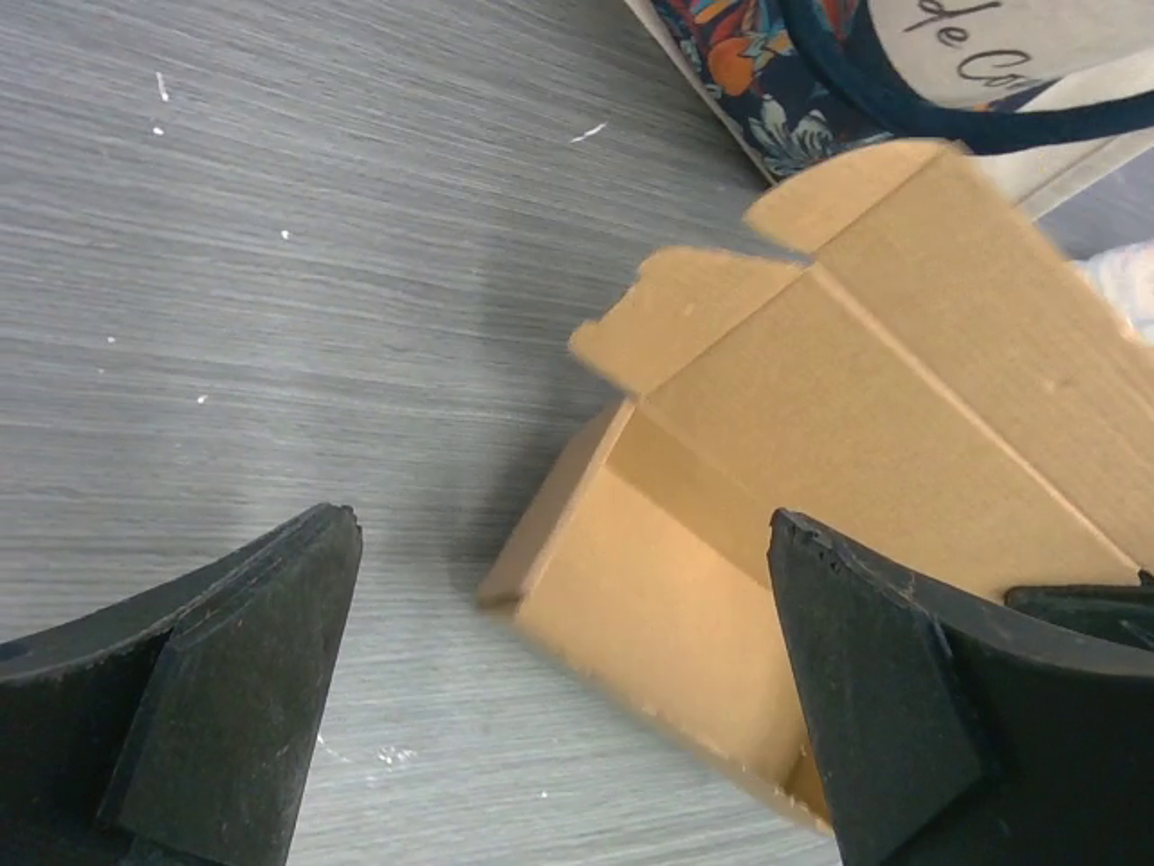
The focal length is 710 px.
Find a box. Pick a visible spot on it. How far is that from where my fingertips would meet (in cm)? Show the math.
Where the fingertips would meet: pixel (562, 523), depth: about 14.9 cm
Box: pixel (927, 388), depth: about 23.0 cm
Ahead = object depth - fingertip depth = 23.0 - 14.9 = 8.1 cm
Right of the fingertips: about 11.7 cm
Down from the fingertips: about -3.4 cm
Total distance = sqrt(ahead^2 + right^2 + down^2) = sqrt(8.1^2 + 11.7^2 + (-3.4)^2) = 14.6 cm
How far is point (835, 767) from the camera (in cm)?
11.3
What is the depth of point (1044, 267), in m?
0.195
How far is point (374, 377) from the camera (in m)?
0.290
